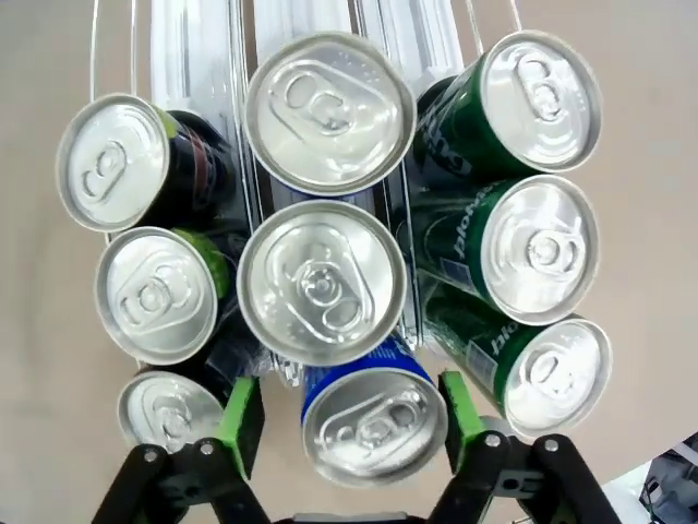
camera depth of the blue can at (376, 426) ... 12.8 centimetres.
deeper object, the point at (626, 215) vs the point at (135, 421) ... The point at (626, 215).
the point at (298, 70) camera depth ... 10.9 centimetres.
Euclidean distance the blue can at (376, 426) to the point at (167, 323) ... 8.4 centimetres.
